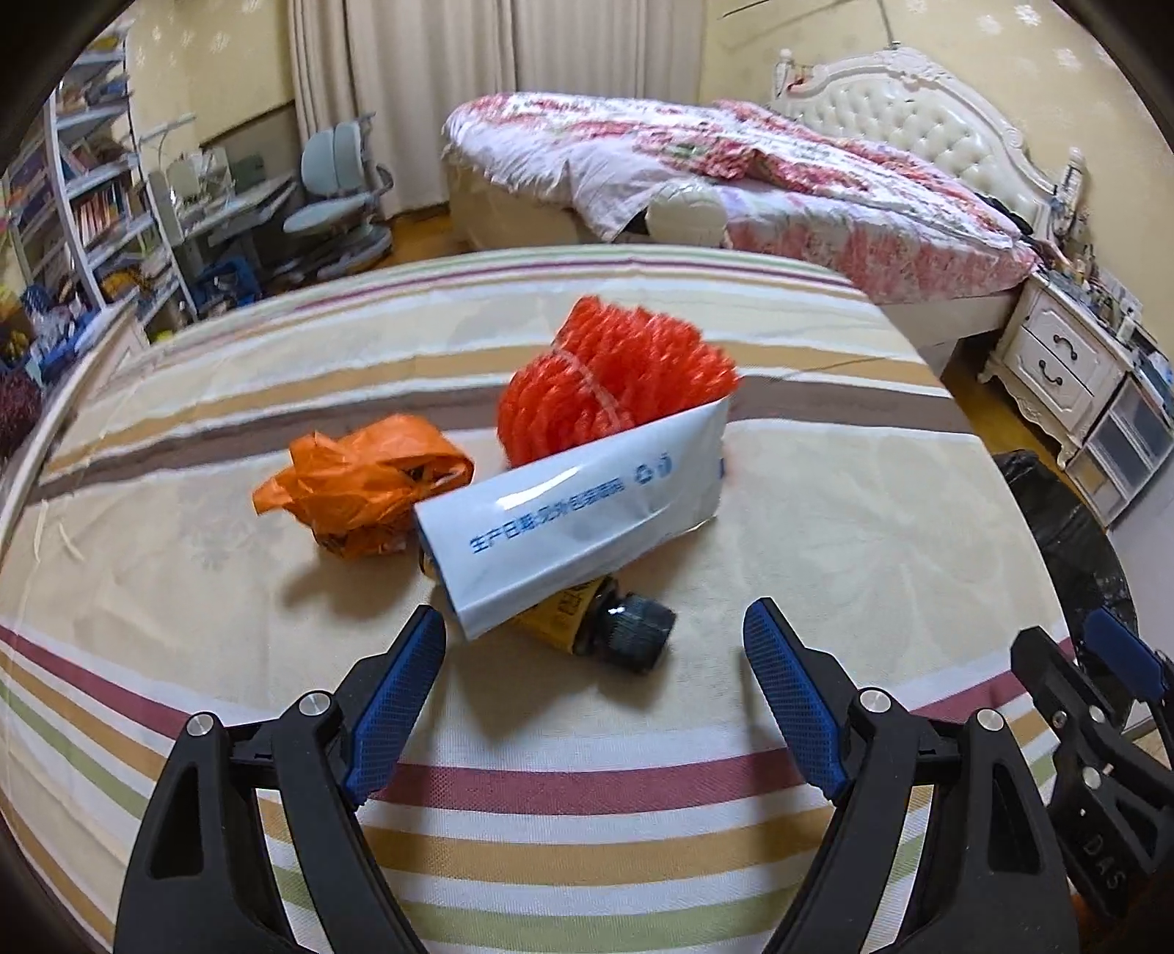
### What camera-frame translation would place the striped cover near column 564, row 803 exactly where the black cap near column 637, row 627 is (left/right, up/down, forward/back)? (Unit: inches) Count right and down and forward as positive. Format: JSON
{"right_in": 0.7, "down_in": -1.8, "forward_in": 0.4}

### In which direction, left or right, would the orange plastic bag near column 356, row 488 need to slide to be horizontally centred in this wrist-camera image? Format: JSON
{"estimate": "right"}

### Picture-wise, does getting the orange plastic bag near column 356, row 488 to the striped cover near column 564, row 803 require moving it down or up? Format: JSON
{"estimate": "down"}

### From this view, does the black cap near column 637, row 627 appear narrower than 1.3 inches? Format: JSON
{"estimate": true}

